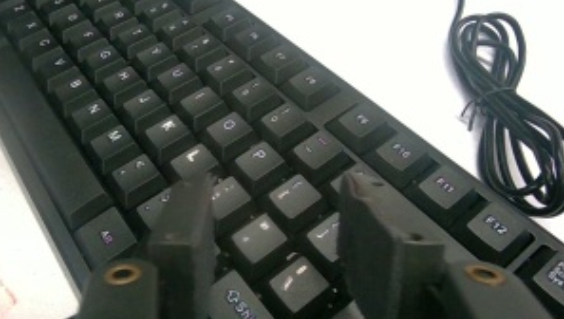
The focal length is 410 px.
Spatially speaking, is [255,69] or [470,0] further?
[470,0]

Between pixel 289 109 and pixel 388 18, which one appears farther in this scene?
pixel 388 18

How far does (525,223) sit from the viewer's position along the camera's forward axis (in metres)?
0.14

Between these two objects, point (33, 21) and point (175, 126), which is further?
point (33, 21)

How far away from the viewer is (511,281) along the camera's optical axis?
0.07 metres

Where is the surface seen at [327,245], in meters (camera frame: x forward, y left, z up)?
(0.126, -0.014, -0.026)

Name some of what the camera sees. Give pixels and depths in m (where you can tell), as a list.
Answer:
- coiled cable (511, 137)
- keyboard (122, 80): 0.170 m

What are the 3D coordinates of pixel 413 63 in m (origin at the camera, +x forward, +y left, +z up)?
(0.215, -0.064, 0.047)

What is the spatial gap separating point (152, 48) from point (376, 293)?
149mm

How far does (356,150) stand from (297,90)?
0.115ft

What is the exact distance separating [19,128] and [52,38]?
0.181 feet

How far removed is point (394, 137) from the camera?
0.15m

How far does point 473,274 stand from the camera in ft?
0.23

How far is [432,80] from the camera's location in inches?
8.18

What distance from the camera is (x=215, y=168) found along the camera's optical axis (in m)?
0.14

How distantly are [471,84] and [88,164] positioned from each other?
170 mm

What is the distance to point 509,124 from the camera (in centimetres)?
17.5

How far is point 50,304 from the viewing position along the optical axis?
0.428 ft
